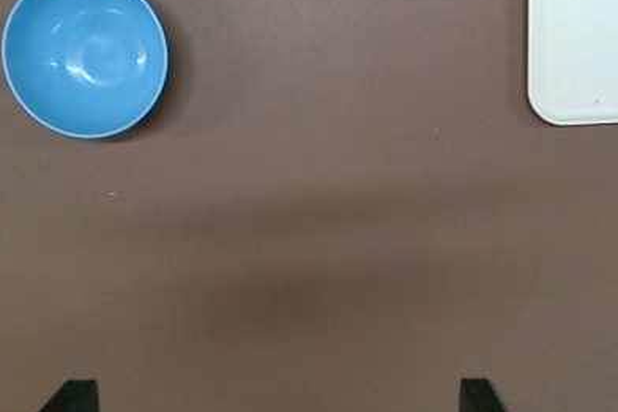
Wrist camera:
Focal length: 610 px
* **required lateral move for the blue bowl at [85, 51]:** left
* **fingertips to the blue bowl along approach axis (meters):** 0.38
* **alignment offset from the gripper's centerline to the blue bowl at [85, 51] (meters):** 0.19 left, 0.12 up
